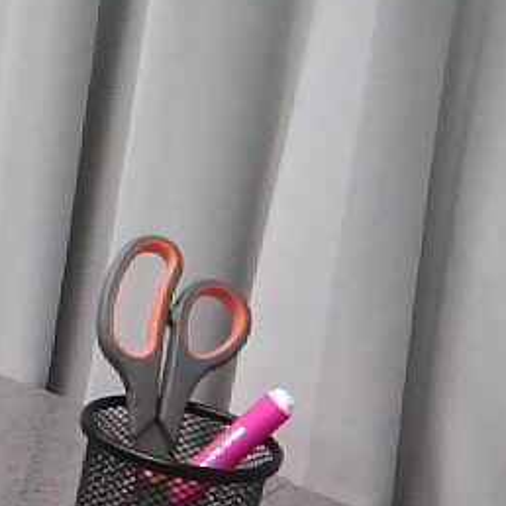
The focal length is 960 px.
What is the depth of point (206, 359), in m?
0.469
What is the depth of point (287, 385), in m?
0.676
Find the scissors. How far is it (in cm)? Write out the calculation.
Pixel: (165, 361)
Edge pixels: (99, 308), (202, 376)
Span in the image = sqrt((202 - 99)^2 + (376 - 308)^2) = 123 px
Real span: about 6.0 cm
Distance = focal length * real span / span in the image = 960 * 6.0 / 123 = 46.8 cm
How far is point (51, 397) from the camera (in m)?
0.741
